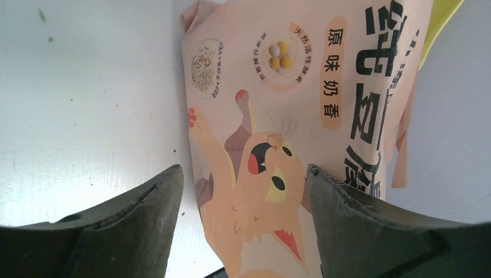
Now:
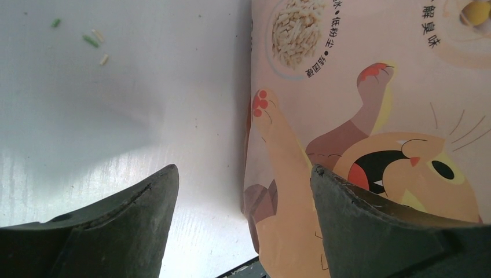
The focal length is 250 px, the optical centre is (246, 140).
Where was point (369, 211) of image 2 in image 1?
on the gripper
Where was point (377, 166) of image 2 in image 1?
moved
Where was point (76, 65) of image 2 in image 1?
out of view
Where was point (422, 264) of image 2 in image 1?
on the gripper
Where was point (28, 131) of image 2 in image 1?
out of view
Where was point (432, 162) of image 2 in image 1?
moved
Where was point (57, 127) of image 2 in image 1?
out of view
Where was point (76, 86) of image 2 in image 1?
out of view
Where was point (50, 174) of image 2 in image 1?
out of view
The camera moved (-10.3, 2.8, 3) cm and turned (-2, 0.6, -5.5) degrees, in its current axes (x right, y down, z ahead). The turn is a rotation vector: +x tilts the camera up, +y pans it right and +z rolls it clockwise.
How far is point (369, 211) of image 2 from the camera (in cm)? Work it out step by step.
Match in image 1: it moves with the camera, so can't triangulate
Estimated depth ~ 8.0 cm
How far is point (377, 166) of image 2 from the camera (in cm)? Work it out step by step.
Match in image 1: it moved, so can't triangulate
Estimated depth ~ 11.5 cm
